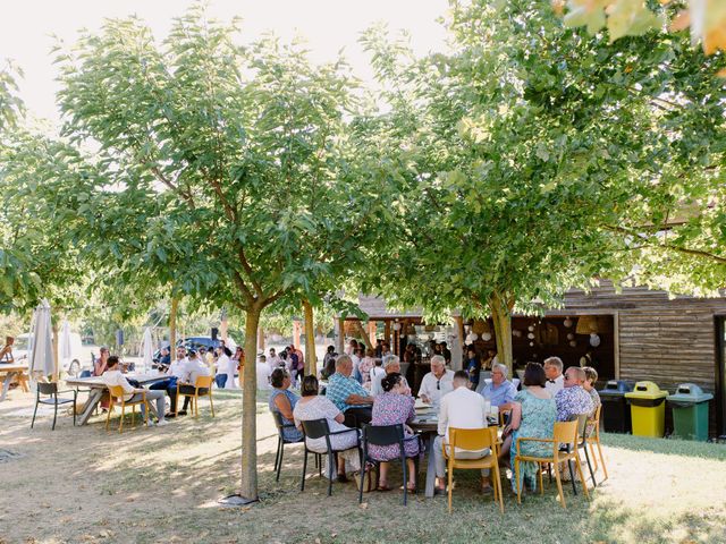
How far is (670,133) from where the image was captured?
734cm

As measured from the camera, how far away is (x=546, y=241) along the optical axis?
24.3 feet

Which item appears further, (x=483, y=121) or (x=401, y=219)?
(x=401, y=219)

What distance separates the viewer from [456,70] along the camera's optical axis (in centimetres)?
661

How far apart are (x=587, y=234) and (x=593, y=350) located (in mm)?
13508

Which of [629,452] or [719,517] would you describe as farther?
[629,452]

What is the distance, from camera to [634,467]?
28.6ft

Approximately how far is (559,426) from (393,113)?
16.5 feet

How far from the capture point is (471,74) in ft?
21.5

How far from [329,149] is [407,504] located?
3936 millimetres

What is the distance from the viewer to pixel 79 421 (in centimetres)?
1388

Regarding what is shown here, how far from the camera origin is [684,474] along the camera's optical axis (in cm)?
823

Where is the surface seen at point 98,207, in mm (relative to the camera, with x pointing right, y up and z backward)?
(-2569, 622, -6398)

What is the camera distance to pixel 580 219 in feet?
23.4

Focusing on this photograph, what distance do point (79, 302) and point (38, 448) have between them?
3.19 metres

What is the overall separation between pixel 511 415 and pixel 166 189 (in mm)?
4665

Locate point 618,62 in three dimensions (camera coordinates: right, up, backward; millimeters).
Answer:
(2251, 1842, -5805)

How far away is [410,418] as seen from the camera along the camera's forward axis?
308 inches

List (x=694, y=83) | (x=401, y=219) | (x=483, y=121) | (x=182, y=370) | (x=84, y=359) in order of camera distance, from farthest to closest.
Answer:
(x=84, y=359) → (x=182, y=370) → (x=401, y=219) → (x=483, y=121) → (x=694, y=83)

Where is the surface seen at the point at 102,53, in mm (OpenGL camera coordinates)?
(-2611, 2190, -6617)

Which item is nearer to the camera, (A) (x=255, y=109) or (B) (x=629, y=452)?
(A) (x=255, y=109)

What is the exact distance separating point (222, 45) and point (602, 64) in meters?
3.83

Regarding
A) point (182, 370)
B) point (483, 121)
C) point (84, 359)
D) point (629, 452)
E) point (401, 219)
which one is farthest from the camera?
point (84, 359)
